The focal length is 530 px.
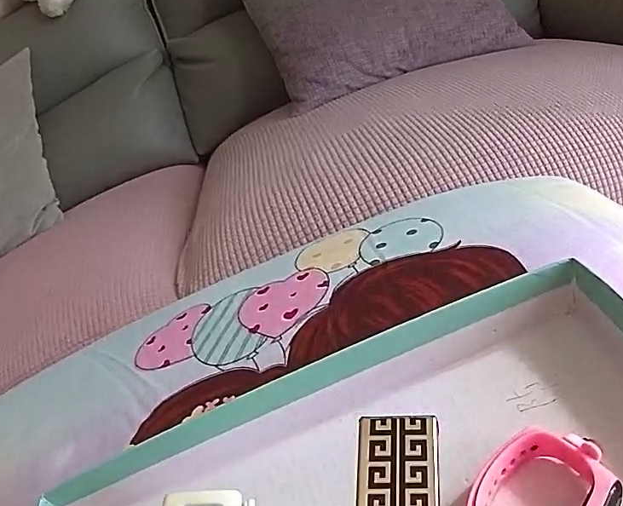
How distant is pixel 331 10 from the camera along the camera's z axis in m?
0.78

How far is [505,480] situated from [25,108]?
998 millimetres

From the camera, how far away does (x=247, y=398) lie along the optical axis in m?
0.23

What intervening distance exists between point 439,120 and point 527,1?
0.61m

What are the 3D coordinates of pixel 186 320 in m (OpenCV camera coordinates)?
(-0.091, 0.046, 0.370)

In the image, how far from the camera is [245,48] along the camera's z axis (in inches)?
35.28

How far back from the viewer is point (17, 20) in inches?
35.95

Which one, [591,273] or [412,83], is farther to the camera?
[412,83]

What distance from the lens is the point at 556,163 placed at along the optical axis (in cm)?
45.3

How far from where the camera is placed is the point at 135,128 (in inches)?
36.72

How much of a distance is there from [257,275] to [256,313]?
0.05 meters

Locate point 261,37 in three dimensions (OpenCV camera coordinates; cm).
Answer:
(-10.0, -39.5, 89.1)

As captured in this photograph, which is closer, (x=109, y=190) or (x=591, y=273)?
(x=591, y=273)

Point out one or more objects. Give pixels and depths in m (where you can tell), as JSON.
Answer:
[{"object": "teal-rimmed box", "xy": [296, 381], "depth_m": 0.224}, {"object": "pink watch band", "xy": [539, 500]}]

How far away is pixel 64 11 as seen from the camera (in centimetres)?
91.0

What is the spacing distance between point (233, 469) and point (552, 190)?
0.29 metres

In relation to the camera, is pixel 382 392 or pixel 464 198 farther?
pixel 464 198

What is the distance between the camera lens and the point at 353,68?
77.0 cm
